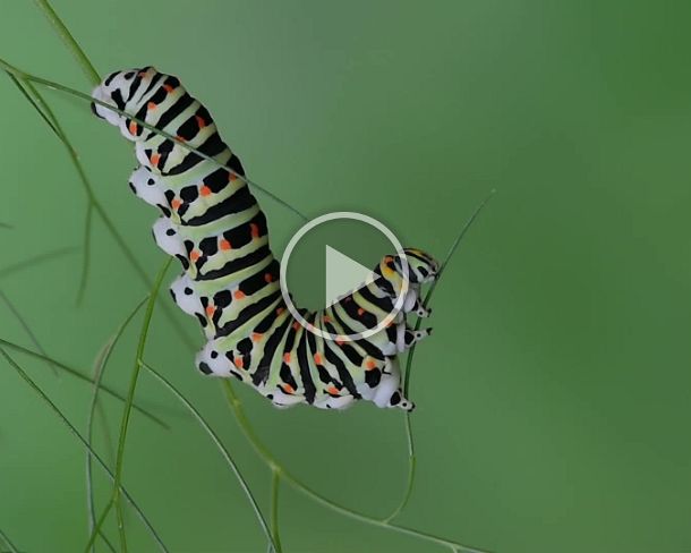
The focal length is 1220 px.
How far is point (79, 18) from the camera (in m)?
0.137
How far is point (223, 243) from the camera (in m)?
0.097
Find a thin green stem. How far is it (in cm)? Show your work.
Position in the image: (411, 355)
Opposite edges: (389, 520), (493, 189)
Span in pixels = sqrt((493 - 389)**2 + (520 - 189)**2) = 347 px
Actual span ~ 2.7 cm
Distance = focal length * actual span / span in pixels = 1220 * 2.7 / 347 = 9.5 cm
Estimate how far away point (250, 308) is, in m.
0.099
